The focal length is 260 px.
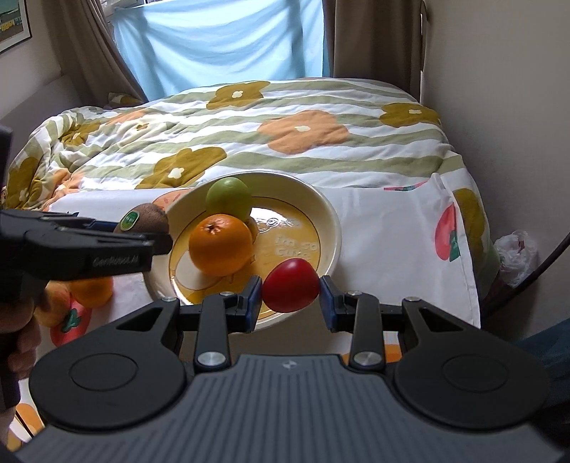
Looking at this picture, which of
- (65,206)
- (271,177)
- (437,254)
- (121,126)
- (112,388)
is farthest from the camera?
(121,126)

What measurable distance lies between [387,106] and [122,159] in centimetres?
103.3

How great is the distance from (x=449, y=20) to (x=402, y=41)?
0.363 metres

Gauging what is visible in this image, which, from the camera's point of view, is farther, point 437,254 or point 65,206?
point 65,206

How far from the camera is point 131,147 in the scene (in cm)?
89.5

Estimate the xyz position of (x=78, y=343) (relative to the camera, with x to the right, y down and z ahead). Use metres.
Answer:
(-0.057, 0.034, 0.049)

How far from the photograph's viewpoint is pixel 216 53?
1.303 metres

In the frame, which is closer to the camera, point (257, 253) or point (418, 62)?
point (257, 253)

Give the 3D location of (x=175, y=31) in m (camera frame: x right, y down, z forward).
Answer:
(-0.665, -1.113, 1.180)

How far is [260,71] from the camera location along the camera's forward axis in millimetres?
1384

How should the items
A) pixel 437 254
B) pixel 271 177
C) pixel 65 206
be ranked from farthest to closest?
pixel 65 206 → pixel 271 177 → pixel 437 254

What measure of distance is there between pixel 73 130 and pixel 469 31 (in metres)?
1.847

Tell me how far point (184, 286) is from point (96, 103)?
1.874m

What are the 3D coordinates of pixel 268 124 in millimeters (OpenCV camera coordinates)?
(-65, -319, 857)

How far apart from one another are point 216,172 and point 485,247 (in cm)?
67.9

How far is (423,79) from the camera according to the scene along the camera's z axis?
42.74 inches

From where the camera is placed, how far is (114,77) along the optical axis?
50.72 inches

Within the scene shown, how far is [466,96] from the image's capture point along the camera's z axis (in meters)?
0.752

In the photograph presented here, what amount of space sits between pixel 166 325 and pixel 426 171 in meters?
0.677

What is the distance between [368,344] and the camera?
0.063m

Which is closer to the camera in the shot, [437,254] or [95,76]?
[437,254]

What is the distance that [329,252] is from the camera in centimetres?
23.5

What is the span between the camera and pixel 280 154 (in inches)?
28.63
